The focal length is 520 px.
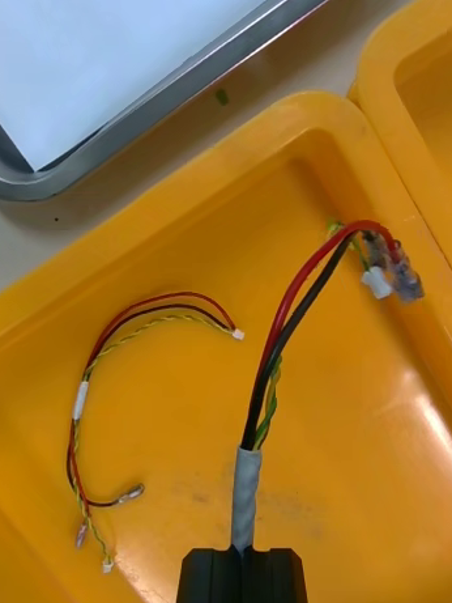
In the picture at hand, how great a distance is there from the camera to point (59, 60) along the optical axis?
0.266 metres

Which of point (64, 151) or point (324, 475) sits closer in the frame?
point (64, 151)

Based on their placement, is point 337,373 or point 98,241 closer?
point 98,241

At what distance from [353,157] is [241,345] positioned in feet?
0.408

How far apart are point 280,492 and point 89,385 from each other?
5.08 inches

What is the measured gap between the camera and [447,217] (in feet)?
0.693

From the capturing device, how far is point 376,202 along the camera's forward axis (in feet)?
0.692

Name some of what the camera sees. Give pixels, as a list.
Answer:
- cable (284, 342)

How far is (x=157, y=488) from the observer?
0.307 meters

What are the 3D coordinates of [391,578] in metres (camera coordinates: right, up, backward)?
(0.103, -0.173, -0.313)

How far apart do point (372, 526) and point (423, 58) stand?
0.256 m

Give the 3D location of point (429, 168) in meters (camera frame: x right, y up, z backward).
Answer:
(0.083, 0.054, -0.208)

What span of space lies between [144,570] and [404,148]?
0.284 m

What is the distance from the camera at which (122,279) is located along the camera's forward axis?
28.6 cm

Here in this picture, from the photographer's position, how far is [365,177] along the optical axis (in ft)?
0.685

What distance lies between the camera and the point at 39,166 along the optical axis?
0.885 ft

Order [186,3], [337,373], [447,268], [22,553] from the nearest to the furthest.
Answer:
[447,268] → [186,3] → [337,373] → [22,553]

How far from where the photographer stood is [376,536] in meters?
0.308
